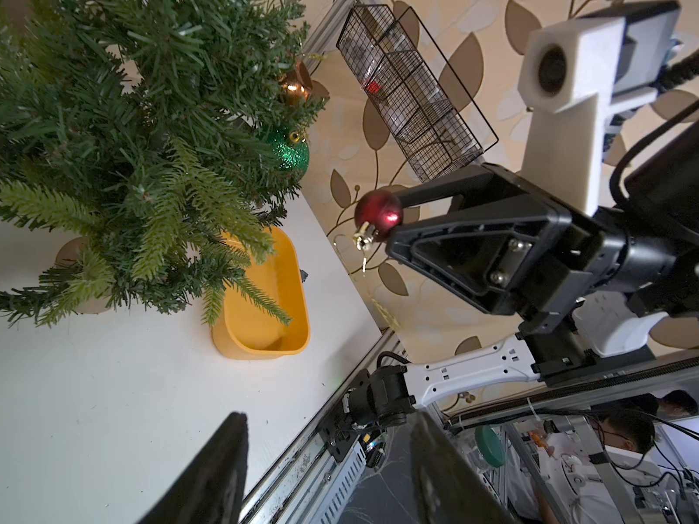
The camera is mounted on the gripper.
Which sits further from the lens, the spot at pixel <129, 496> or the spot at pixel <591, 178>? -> the spot at pixel <129, 496>
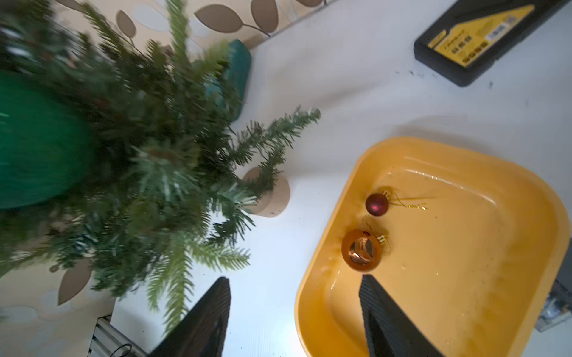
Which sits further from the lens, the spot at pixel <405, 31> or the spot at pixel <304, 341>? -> the spot at pixel <405, 31>
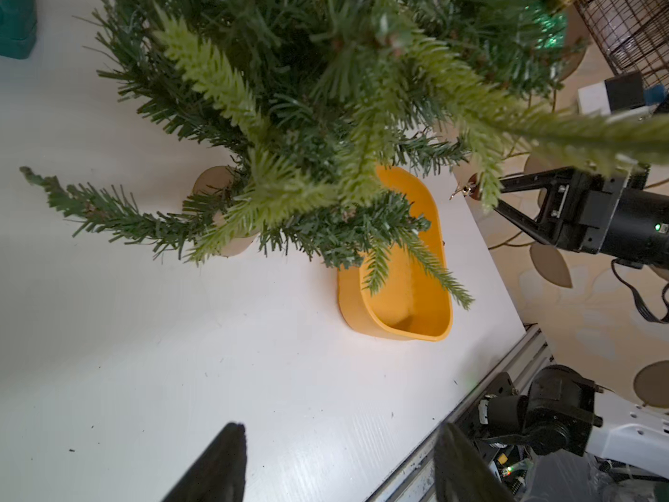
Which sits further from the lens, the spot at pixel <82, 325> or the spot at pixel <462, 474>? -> the spot at pixel <82, 325>
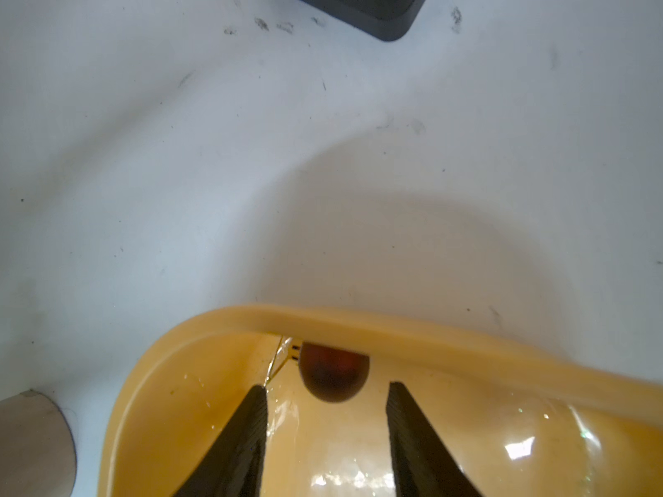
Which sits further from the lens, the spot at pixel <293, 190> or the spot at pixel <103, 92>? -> the spot at pixel <103, 92>
